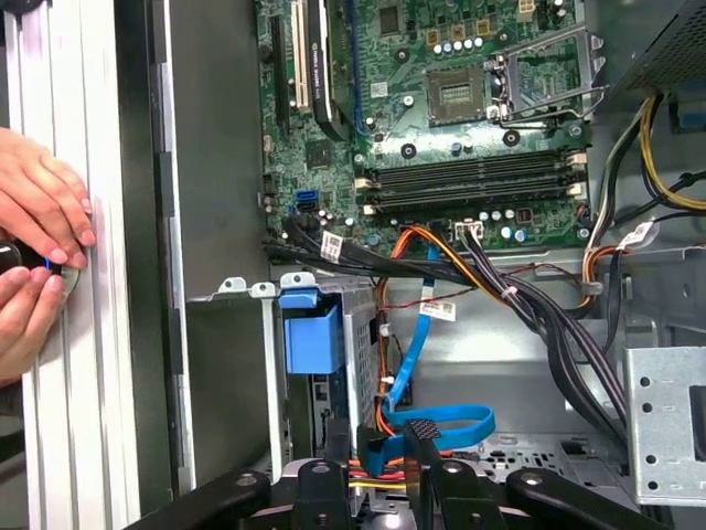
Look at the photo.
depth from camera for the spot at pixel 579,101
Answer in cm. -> About 29.8 cm.
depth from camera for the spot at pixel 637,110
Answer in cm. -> About 30.4 cm.
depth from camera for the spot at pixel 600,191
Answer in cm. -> About 30.8 cm.
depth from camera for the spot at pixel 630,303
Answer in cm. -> About 25.0 cm.
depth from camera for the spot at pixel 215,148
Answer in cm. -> About 27.2 cm.
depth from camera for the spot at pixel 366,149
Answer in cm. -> About 34.4 cm.
